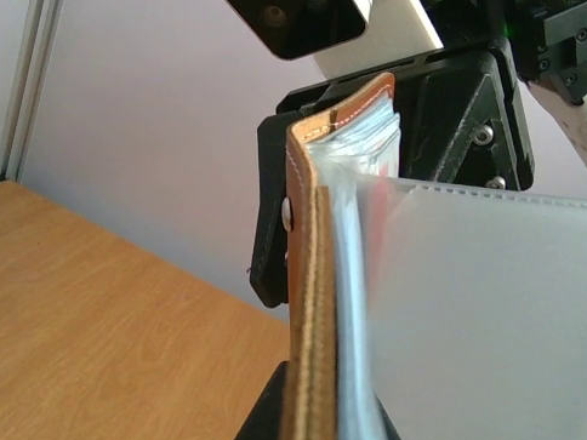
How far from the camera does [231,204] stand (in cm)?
77.3

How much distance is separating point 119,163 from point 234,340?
345 mm

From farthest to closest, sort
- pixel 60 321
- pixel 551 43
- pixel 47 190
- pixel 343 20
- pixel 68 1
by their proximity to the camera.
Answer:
pixel 47 190 > pixel 68 1 > pixel 60 321 > pixel 551 43 > pixel 343 20

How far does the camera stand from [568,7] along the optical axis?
0.710 ft

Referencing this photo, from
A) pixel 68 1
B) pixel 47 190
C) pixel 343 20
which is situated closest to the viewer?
pixel 343 20

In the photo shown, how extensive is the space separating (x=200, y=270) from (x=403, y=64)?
2.261 feet

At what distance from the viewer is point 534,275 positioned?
8.8 cm

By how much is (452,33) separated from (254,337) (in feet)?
1.919

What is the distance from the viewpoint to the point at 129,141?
77.2 centimetres

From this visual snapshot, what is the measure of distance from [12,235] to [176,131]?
0.277 meters

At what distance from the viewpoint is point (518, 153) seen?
7.15 inches

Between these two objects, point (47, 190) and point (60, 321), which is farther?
point (47, 190)

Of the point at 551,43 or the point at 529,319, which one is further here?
the point at 551,43

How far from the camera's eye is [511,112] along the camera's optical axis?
6.80 inches

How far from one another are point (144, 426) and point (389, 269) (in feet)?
1.687

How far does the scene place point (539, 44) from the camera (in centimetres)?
22.4

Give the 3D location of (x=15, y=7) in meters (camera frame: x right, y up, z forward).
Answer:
(-0.392, 0.299, 0.682)

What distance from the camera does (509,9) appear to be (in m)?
0.226

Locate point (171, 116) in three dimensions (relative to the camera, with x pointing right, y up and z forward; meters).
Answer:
(-0.188, 0.160, 0.744)

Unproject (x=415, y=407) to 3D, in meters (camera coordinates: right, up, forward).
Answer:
(0.024, -0.037, 0.092)

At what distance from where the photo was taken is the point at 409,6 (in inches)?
6.73

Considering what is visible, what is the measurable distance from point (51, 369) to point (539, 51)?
55.7 centimetres

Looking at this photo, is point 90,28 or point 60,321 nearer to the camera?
point 60,321
